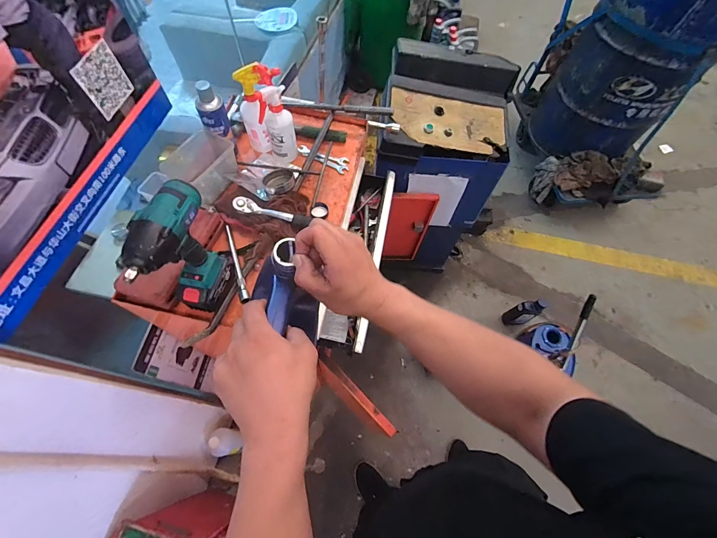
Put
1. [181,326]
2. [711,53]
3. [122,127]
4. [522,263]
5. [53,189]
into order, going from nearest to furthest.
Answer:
[53,189]
[122,127]
[181,326]
[711,53]
[522,263]

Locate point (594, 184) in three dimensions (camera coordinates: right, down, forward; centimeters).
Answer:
(128.1, -45.9, 178.0)

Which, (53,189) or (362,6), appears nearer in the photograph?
(53,189)

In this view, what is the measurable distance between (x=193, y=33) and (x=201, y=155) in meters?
1.244

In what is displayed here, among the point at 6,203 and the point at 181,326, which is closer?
the point at 6,203

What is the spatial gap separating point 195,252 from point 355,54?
88.32 inches

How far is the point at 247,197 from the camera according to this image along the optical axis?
0.790 metres

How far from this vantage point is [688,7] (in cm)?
112.5

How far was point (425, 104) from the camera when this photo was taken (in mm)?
1097

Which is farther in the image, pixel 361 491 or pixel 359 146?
pixel 361 491

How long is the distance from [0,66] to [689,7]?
1.873 m

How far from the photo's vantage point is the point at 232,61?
170.1cm

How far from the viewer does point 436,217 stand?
133.7cm

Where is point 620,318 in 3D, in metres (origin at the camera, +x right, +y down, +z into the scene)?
(1.303, 0.243, 1.625)

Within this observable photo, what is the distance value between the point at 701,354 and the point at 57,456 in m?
2.327

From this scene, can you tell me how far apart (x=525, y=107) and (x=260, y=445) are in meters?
2.436

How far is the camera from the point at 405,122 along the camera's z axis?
3.505 feet

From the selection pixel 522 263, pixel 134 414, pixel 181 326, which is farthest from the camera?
pixel 522 263

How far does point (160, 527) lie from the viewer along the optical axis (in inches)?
34.40

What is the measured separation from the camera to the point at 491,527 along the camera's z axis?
1.935 ft

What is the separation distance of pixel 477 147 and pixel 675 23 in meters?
0.902

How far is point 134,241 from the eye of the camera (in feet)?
1.566

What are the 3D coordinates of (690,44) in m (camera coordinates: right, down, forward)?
(1.205, -0.817, 1.188)
